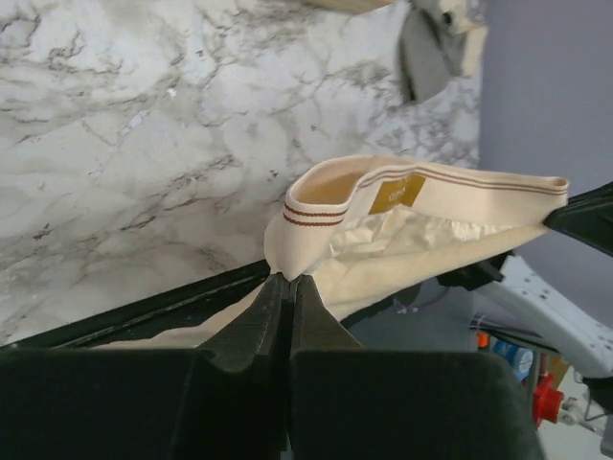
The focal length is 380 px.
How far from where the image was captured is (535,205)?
0.284m

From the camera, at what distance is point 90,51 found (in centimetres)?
27.9

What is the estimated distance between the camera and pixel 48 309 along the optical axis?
0.942 ft

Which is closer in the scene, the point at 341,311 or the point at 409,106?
the point at 341,311

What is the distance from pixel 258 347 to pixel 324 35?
0.438m

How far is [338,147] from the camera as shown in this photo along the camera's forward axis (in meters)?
0.477

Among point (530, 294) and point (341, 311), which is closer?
point (341, 311)

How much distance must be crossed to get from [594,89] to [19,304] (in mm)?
835

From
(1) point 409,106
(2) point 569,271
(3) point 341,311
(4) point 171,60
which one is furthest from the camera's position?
(2) point 569,271

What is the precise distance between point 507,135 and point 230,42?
606 mm

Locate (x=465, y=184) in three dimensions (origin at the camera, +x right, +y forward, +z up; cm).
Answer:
(11.0, 26.6, 3.6)

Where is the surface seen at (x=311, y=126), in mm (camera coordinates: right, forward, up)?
(2, 441, 127)

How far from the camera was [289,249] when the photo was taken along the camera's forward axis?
0.460 feet

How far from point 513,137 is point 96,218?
0.741 m

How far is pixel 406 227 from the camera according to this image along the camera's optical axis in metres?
0.261

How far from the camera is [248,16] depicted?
36.3cm

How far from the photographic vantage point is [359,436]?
3.0 cm

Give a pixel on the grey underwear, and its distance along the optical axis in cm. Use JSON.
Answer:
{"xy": [423, 46], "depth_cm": 54.2}
